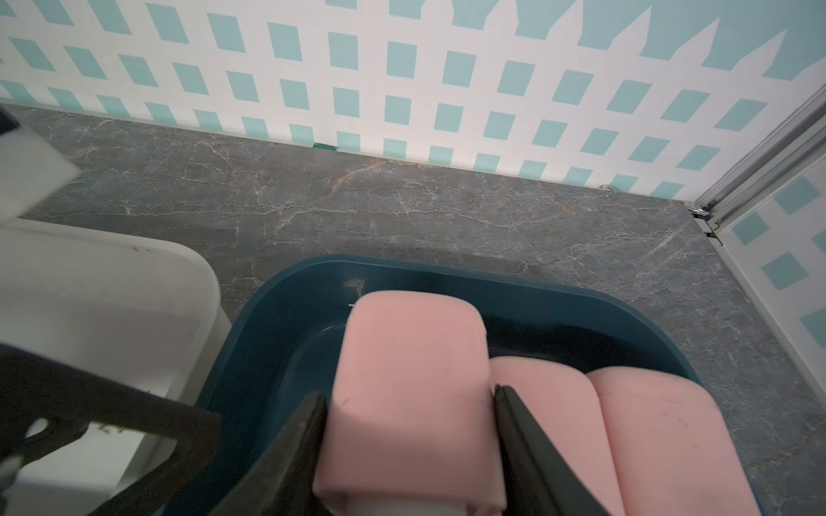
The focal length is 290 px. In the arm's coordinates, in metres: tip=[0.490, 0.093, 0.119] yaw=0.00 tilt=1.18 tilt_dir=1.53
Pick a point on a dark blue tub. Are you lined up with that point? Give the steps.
Dark blue tub: at (566, 325)
Spot straight below the gripper: (391, 463)
Offset right in the image ≈ 0.115 m
Offset up in the image ≈ 0.071 m
Image right, in the arm's axes = (cos(yaw), sin(yaw)) = (cos(0.00), sin(0.00)) = (1.000, 0.000)
Image up, in the arm's axes = (-sin(yaw), cos(yaw)) = (0.000, 1.000)
Move = offset right * image right + offset up * image up = 0.115 * (1.000, 0.000) + 0.071 * (0.000, 1.000) = (0.115, 0.071) m
New position = tip + move = (0.490, 0.093) + (0.115, 0.071) = (0.605, 0.164) m
Length of the move = sqrt(0.115^2 + 0.071^2) = 0.135 m
Lined up (within 0.02 m)? 0.135 >= 0.02, so no
